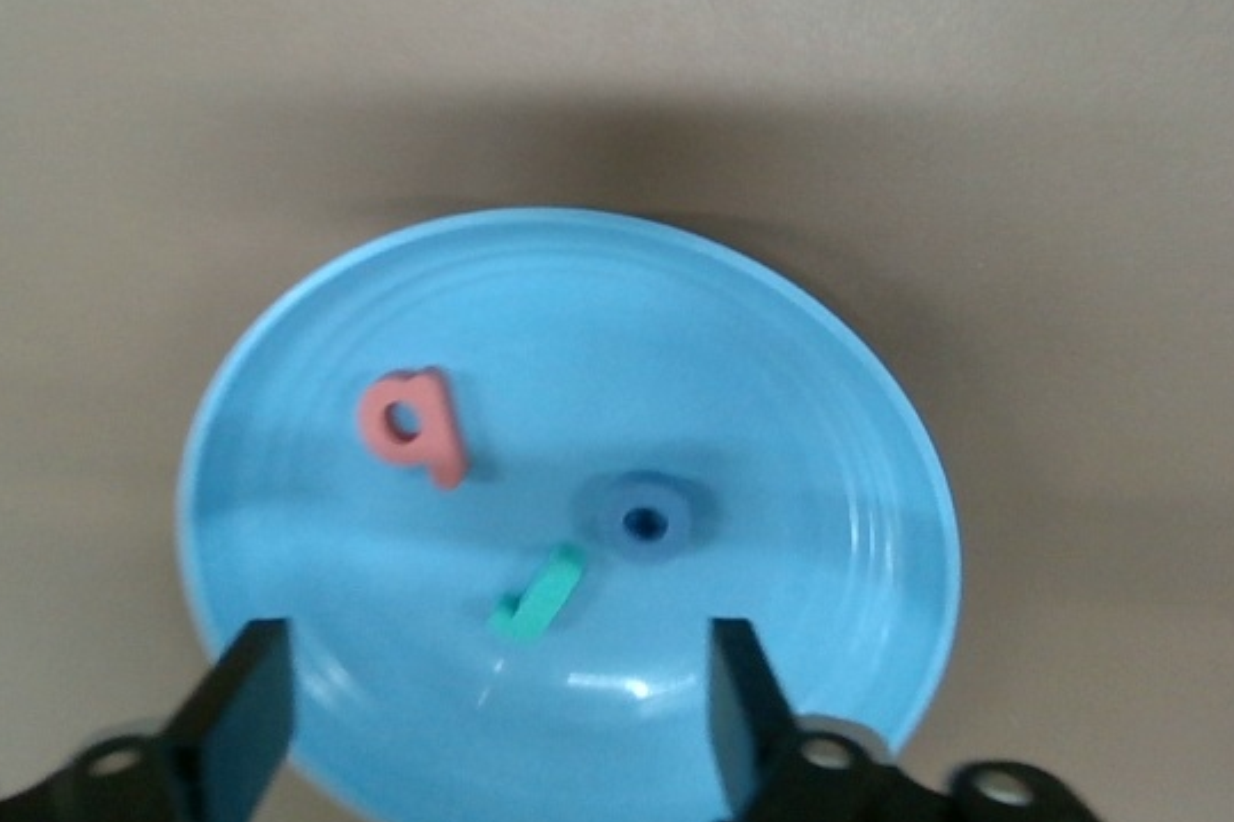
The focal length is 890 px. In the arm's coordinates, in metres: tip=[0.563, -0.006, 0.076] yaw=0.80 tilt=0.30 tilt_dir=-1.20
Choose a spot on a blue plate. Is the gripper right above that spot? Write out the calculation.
Blue plate: pixel (674, 420)
Where the gripper would land: (553, 448)
Error right in the picture ≈ 0.032 m
Error up in the picture ≈ 0.010 m
Picture right, in the arm's axes = (cos(yaw), sin(yaw)) = (cos(0.80), sin(0.80)) = (0.697, 0.717)
Picture up, in the arm's axes = (-sin(yaw), cos(yaw)) = (-0.717, 0.697)
Move = error right * picture right + error up * picture up = 0.032 * (0.697, 0.717) + 0.010 * (-0.717, 0.697) = (0.015, 0.030) m
Target = tip + move = (0.563, -0.006) + (0.015, 0.030) = (0.578, 0.024) m
Length of the move = sqrt(0.015^2 + 0.030^2) = 0.034 m
Lined up (within 0.02 m)? 0.034 >= 0.02, so no
